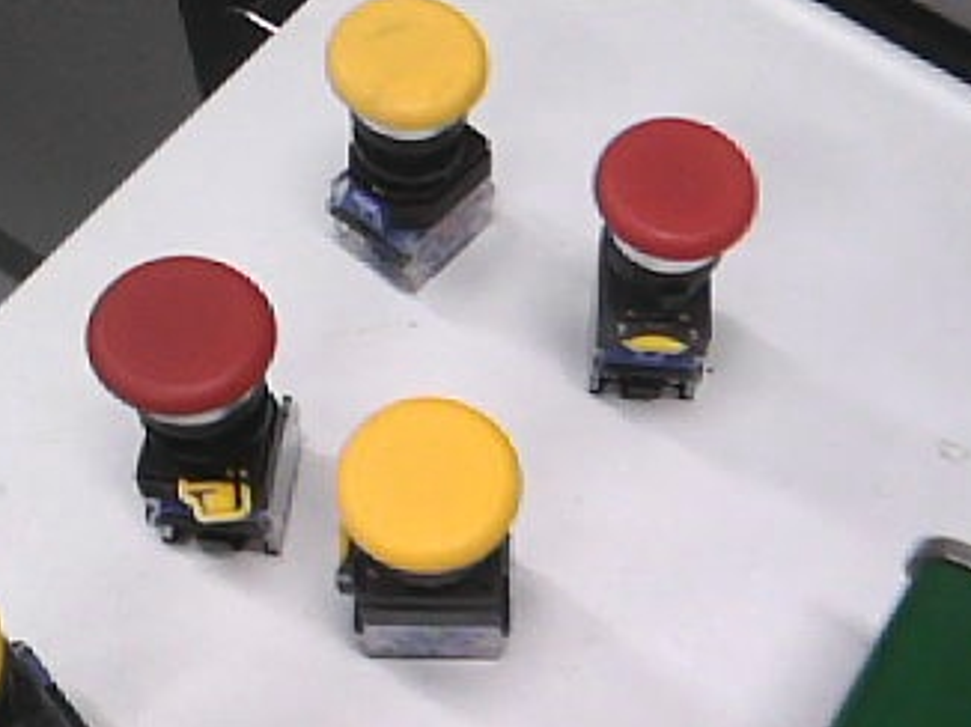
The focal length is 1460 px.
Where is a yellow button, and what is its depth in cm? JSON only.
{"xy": [403, 55], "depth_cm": 34.4}
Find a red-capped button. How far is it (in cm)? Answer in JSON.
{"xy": [177, 329], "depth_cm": 30.4}
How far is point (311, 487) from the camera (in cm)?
37.4
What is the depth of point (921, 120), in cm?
44.1
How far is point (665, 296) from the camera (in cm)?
35.1
